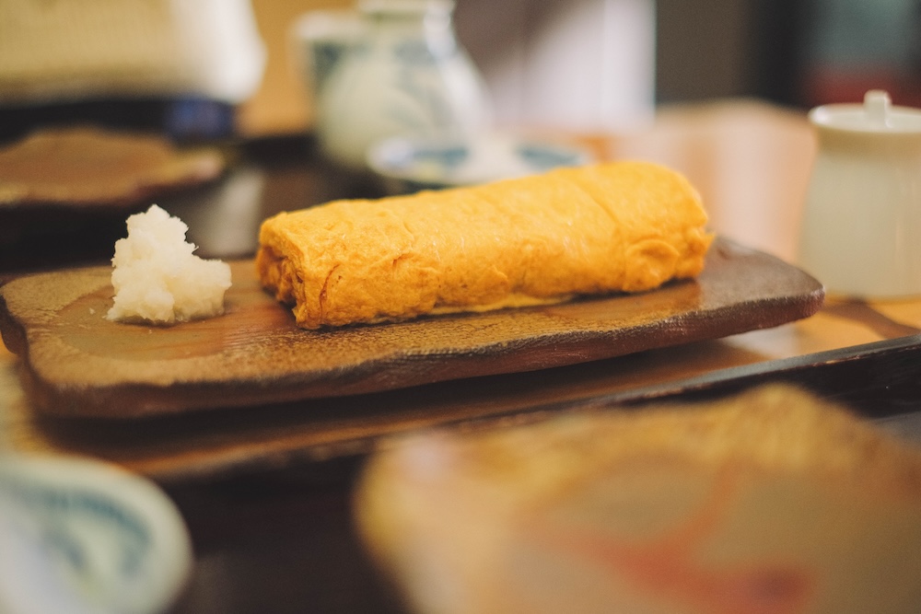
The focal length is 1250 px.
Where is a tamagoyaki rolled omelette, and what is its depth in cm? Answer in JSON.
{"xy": [484, 247], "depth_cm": 39.0}
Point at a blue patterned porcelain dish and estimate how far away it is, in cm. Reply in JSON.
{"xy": [465, 161], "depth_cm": 56.5}
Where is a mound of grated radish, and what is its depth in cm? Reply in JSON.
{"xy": [164, 273], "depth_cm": 36.8}
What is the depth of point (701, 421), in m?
0.36
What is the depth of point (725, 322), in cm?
38.8
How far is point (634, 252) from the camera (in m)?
0.40
